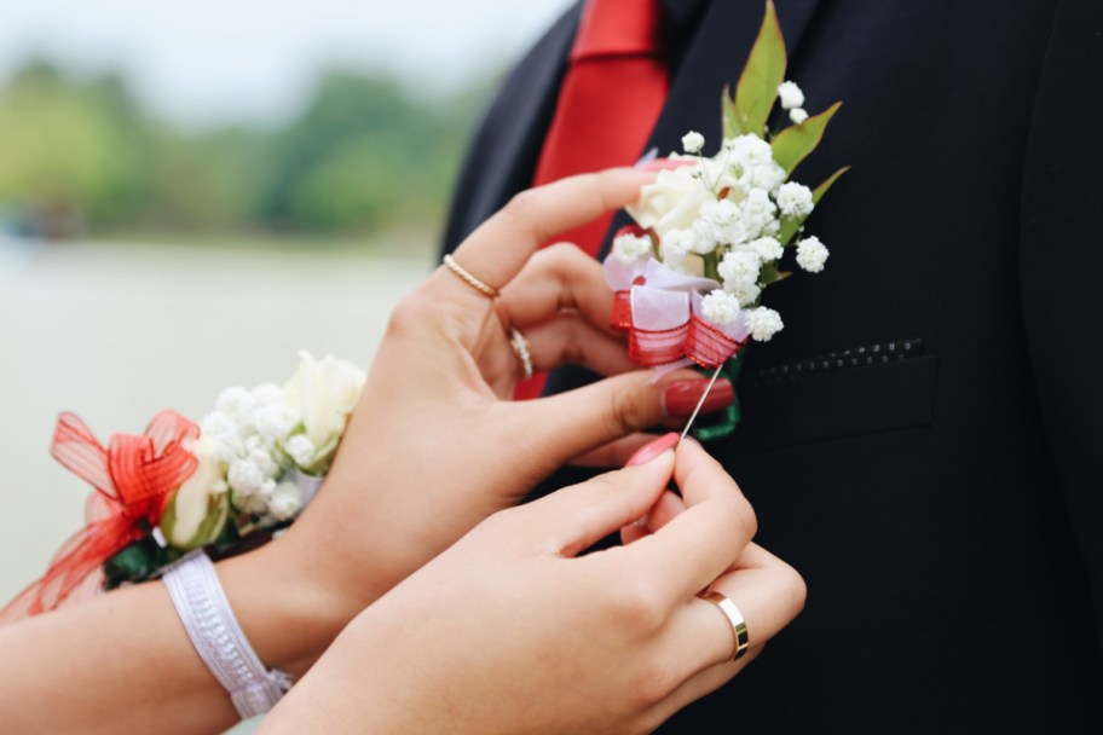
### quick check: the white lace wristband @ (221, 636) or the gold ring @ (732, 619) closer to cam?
gold ring

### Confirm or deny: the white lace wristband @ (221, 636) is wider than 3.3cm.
no

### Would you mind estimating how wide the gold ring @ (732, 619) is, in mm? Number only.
4

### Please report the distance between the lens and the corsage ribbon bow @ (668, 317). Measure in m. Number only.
0.50

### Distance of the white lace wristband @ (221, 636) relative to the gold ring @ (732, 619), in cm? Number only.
19

